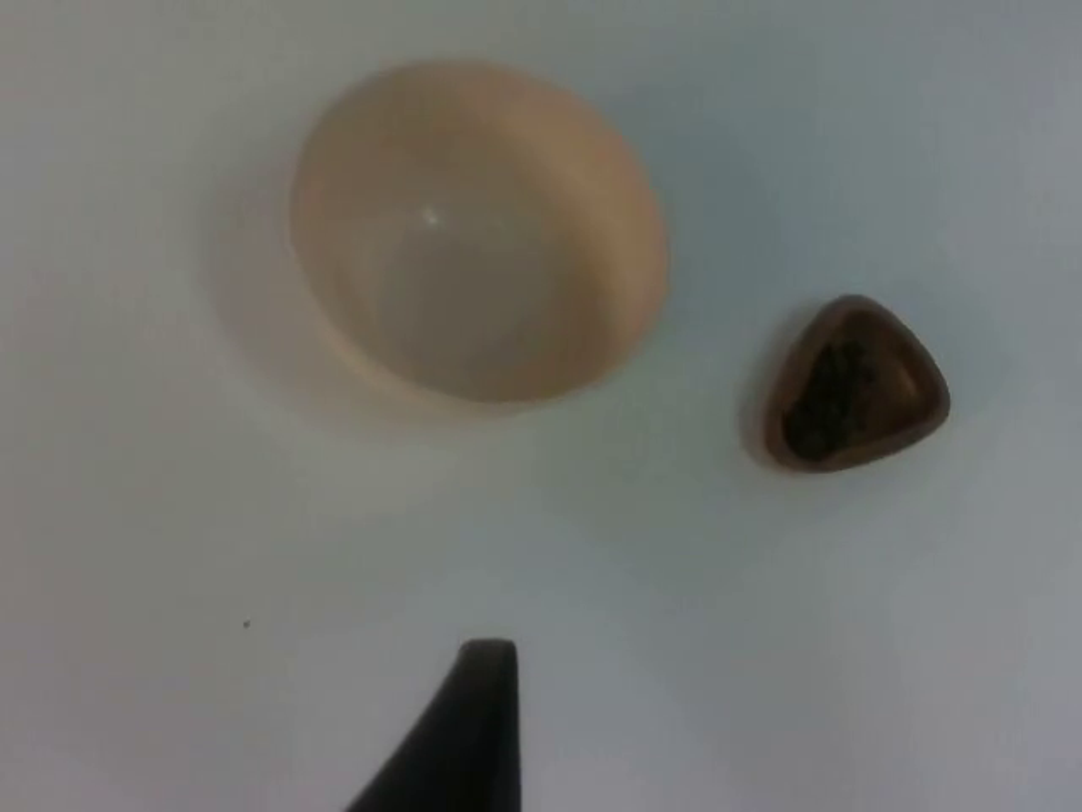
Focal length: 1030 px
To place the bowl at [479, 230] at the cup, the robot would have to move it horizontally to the right in the image.
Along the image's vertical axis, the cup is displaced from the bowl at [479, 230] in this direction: down.
